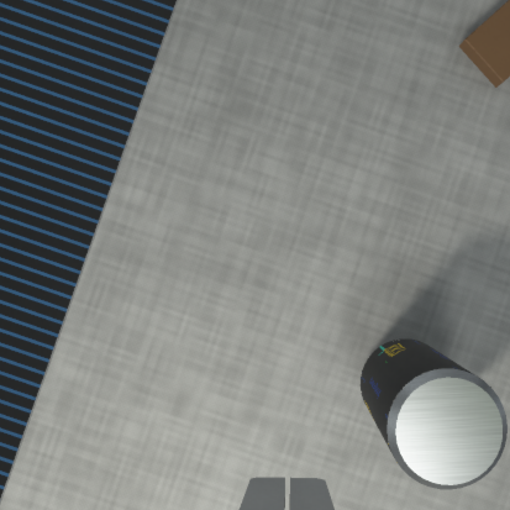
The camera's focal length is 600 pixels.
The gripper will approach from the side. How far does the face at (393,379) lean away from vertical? 0°
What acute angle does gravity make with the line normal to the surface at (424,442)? 0°
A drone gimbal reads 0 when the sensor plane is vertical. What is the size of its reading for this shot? 87°
